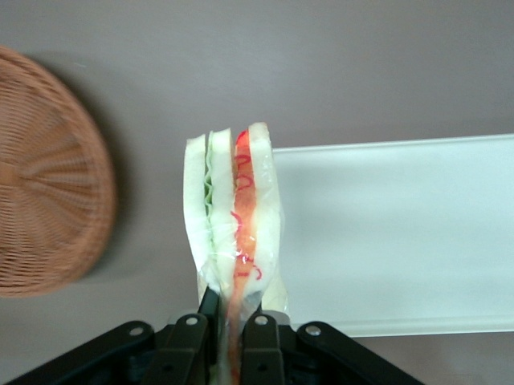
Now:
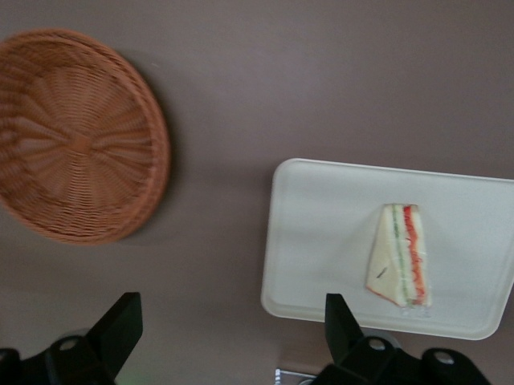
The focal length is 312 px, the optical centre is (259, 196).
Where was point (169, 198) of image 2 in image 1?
[128, 222]
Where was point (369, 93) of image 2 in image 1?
[343, 56]
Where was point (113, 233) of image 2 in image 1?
[64, 275]
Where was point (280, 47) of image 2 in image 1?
[225, 17]
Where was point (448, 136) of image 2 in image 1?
[446, 93]
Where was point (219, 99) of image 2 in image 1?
[164, 94]
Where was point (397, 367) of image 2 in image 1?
on the gripper
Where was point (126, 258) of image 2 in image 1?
[93, 299]
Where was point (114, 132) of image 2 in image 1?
[45, 155]
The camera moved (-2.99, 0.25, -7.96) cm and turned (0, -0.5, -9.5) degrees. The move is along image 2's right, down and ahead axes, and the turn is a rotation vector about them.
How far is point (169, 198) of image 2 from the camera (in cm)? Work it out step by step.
In image 1: (128, 222)
Lens distortion: small
Corrected for the turn = (128, 222) rotated by (0, 0.5, 9.5) degrees = (129, 200)
Shift in x = 129 - 169 = -40 px
Pixels from centre = 129 - 259 = -130 px
Depth = (focal length × move right - pixels from centre × move ahead) / shift = (312 × (-2.99) - (-130) × (-7.96)) / (-40) = (-932.88 - 1034.8) / (-40) = -1967.68 / (-40) = 49.2 cm
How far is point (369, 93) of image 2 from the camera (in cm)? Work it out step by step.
In image 1: (343, 56)
Lens distortion: small
Corrected for the turn = (343, 56) rotated by (0, 0.5, 9.5) degrees = (368, 72)
Shift in y = 72 - 93 = -21 px
Pixels from centre = 72 - 196 = -124 px
Depth = (focal length × move down - pixels from centre × move ahead) / shift = (312 × 0.25 - (-124) × (-7.96)) / (-21) = (78 - 987.04) / (-21) = -909.04 / (-21) = 43.3 cm
